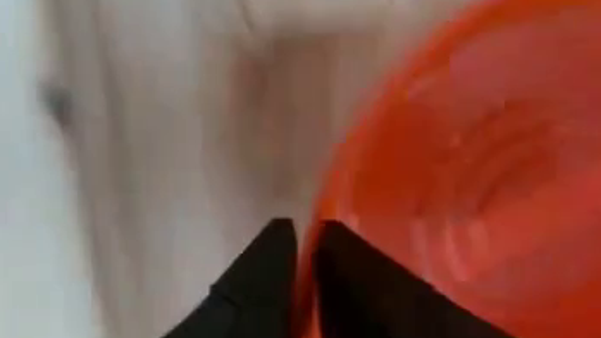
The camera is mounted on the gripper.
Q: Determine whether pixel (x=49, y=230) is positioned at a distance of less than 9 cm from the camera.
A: no
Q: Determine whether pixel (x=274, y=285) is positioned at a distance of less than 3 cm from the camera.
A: no
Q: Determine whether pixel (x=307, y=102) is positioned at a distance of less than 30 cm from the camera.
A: yes
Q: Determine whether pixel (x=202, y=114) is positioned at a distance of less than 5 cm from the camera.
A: no
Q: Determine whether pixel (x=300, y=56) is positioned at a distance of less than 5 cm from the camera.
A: no
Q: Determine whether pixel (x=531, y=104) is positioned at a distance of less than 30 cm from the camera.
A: yes
